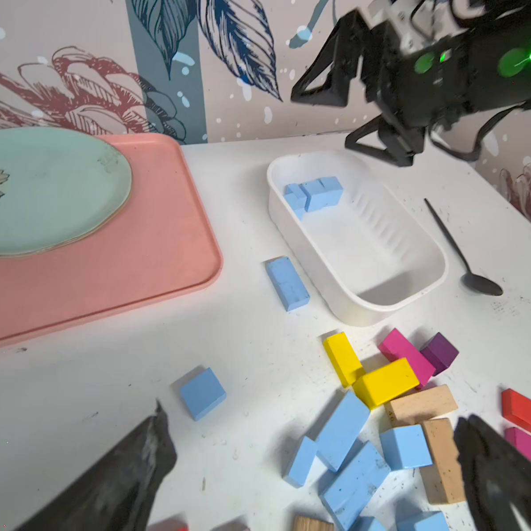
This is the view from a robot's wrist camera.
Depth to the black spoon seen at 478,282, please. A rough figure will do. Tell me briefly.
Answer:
Approximately 44 cm.
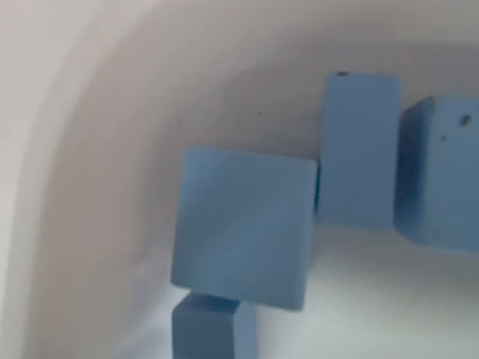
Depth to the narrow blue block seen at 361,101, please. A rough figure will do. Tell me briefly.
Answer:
Approximately 10 cm.
